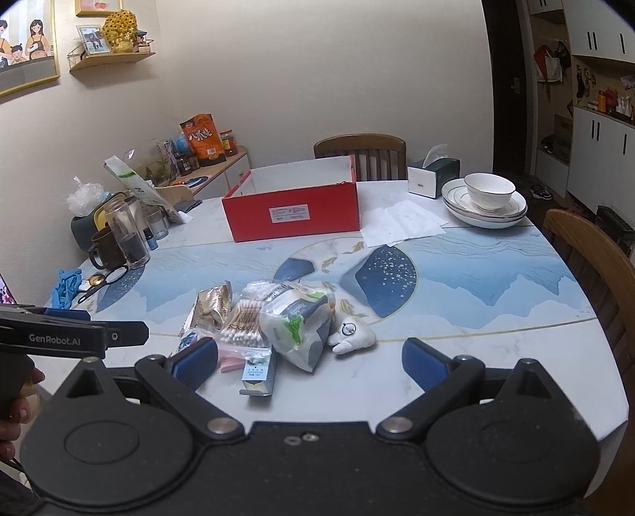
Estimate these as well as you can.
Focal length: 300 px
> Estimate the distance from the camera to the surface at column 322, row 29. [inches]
about 40.2 in
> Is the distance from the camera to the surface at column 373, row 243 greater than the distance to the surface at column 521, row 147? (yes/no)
no
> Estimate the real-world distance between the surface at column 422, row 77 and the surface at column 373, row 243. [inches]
about 42.3 in
